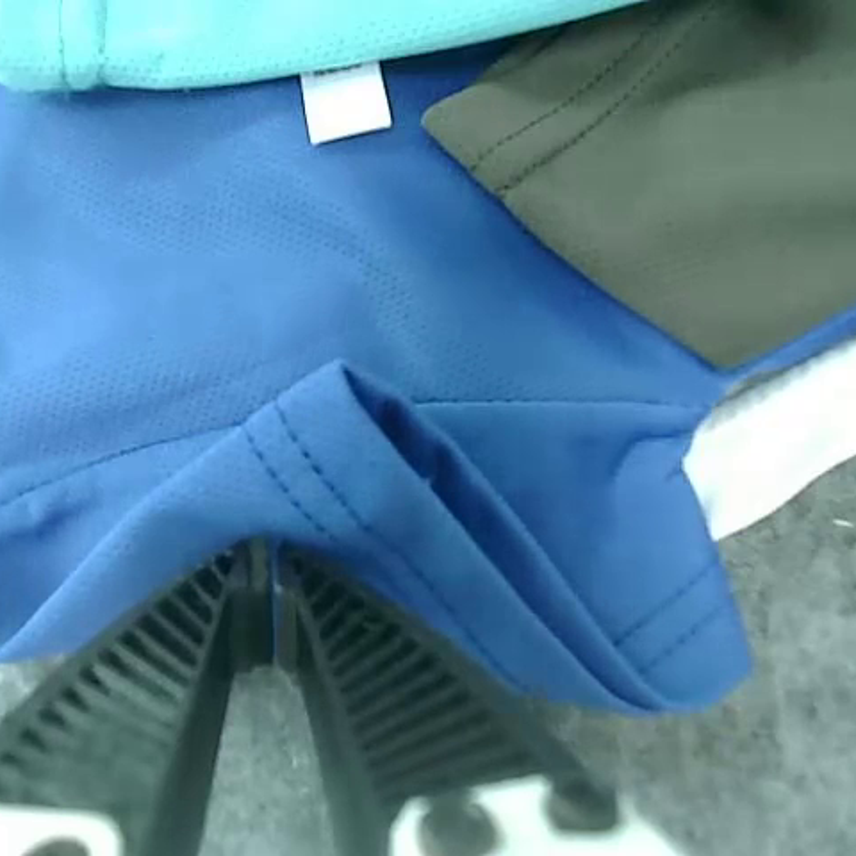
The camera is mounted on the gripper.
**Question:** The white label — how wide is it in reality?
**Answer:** About 14 millimeters, judging by the image.

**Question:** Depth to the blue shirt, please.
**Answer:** It's roughly 132 millimeters from the lens.

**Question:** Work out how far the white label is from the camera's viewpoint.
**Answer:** That's 138 millimeters.

